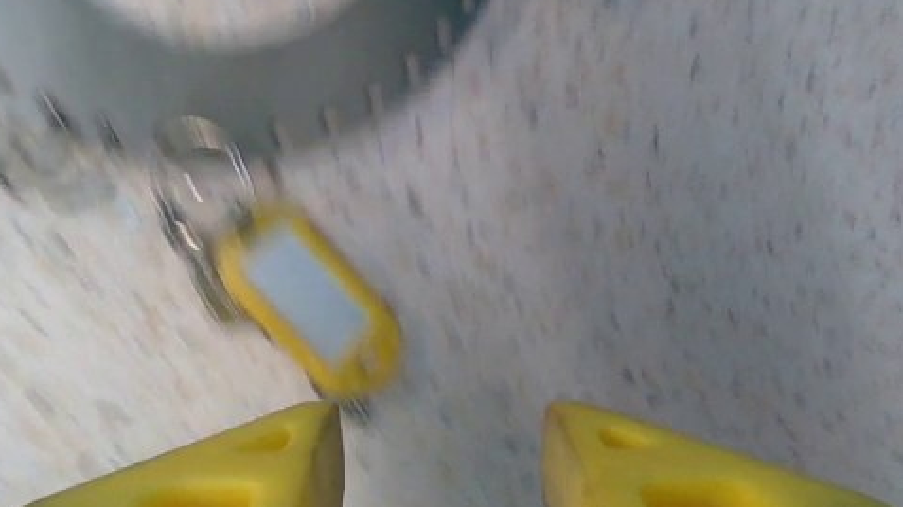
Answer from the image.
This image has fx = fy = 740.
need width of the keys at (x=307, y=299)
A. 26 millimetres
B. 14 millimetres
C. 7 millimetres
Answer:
A
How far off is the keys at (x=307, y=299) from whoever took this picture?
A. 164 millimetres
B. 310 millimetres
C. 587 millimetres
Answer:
A
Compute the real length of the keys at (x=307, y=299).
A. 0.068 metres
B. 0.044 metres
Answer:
A
